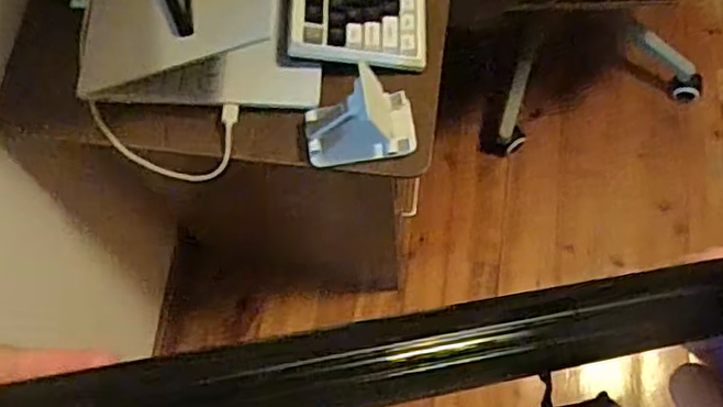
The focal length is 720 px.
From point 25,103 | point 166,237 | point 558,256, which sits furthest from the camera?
point 558,256

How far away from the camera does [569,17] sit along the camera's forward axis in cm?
138.6

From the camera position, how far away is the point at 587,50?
1416mm

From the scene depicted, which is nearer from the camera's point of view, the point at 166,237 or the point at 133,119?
the point at 133,119

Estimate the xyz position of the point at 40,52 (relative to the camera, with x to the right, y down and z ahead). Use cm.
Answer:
(-37.2, -17.5, 83.5)

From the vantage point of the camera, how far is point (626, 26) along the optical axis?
141.3cm

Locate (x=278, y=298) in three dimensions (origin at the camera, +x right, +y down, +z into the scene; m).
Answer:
(-0.154, 0.176, 1.336)

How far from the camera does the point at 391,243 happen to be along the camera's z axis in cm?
128.3

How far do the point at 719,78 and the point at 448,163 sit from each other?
617 millimetres

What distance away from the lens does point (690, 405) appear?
0.27 metres

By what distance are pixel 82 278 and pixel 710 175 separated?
1184mm

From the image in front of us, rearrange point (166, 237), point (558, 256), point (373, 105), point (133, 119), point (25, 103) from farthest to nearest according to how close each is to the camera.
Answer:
point (558, 256) > point (166, 237) > point (25, 103) > point (133, 119) > point (373, 105)

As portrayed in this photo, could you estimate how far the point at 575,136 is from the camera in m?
1.44

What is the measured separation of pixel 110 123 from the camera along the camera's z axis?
75.6cm

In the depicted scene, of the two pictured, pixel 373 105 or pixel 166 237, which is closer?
pixel 373 105

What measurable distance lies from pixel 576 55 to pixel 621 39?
0.09 meters

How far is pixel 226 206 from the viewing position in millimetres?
1262

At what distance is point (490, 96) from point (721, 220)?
1.682 feet

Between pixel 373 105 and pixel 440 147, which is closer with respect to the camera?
pixel 373 105

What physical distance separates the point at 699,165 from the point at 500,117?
0.41 meters

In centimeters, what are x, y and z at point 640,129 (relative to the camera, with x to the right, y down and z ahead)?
(55.7, -14.8, 144.4)

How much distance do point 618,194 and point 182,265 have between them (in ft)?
2.81

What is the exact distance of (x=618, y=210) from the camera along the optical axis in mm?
1441
